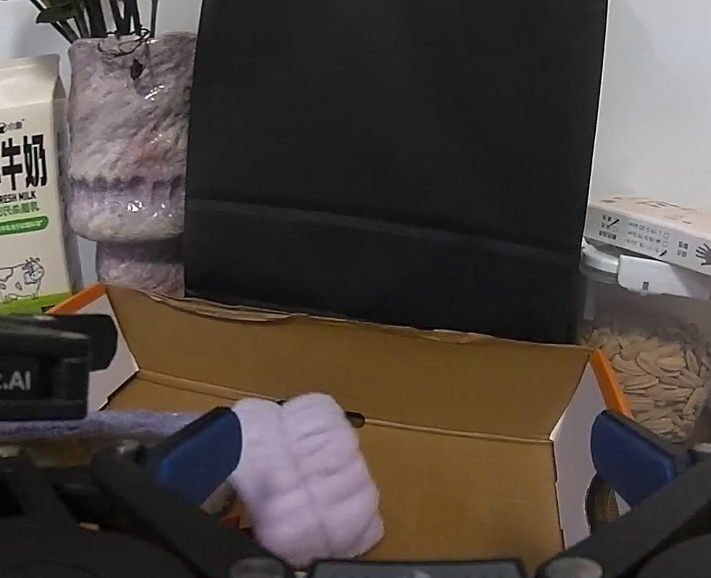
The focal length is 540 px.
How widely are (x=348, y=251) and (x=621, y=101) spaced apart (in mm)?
228

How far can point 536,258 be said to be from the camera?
0.921 ft

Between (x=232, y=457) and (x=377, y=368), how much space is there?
0.197 meters

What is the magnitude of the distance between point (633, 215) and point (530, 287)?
0.244 ft

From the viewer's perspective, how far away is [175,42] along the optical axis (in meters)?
0.323

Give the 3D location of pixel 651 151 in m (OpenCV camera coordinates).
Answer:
(0.217, -0.102, 0.346)

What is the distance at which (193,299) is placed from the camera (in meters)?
0.339

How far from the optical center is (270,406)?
264mm

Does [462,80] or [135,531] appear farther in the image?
[462,80]

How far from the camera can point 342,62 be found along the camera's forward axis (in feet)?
0.951

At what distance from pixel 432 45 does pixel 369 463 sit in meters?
0.235

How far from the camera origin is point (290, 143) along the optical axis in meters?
0.316

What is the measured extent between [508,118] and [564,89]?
0.110 ft

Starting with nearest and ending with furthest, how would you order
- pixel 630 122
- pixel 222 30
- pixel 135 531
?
pixel 135 531 → pixel 222 30 → pixel 630 122

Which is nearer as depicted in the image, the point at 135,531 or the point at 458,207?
the point at 135,531

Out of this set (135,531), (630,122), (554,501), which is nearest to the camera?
(135,531)

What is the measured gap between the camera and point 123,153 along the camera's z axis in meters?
0.337

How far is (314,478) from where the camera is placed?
0.212 metres

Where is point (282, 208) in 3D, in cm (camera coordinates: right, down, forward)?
(-4.6, -4.9, 33.0)

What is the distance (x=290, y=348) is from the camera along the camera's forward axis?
32.9cm

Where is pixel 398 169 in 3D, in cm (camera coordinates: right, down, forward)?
(2.3, -6.7, 29.7)

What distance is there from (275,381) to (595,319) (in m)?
0.205

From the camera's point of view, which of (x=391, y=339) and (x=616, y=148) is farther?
(x=616, y=148)
